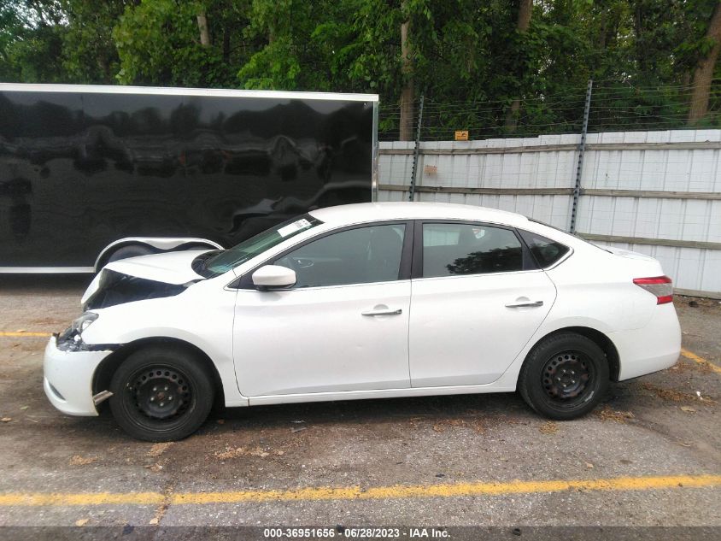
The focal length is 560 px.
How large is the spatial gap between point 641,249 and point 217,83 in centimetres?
1146

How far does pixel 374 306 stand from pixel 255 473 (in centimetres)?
132

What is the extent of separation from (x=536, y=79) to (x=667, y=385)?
9.39 m

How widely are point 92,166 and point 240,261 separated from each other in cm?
443

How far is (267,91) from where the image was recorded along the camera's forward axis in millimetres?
7454

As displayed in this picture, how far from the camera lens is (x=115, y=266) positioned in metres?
4.42

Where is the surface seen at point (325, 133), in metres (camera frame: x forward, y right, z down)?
(7.66, -0.49, -1.88)

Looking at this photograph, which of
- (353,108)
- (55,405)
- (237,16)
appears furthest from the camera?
(237,16)

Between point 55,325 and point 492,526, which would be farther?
point 55,325

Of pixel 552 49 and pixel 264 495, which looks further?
pixel 552 49

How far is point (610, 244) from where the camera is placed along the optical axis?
8.45m

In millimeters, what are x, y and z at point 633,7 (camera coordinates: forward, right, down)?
(17993, 8815, -8498)

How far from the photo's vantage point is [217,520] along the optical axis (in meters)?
3.00

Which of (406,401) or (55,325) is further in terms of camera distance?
(55,325)

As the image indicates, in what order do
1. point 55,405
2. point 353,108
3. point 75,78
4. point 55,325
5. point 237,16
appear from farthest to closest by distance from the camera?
point 75,78
point 237,16
point 353,108
point 55,325
point 55,405

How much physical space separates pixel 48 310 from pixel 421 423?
536 centimetres

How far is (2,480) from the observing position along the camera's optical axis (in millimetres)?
3340

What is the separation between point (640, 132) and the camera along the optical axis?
8.02m

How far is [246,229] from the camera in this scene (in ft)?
25.2

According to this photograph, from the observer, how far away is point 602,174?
27.5 feet

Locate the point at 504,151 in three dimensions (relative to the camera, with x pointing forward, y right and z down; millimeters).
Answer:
(9404, 2429, -2004)

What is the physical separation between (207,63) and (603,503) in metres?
14.4

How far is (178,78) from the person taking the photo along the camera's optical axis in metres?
14.8
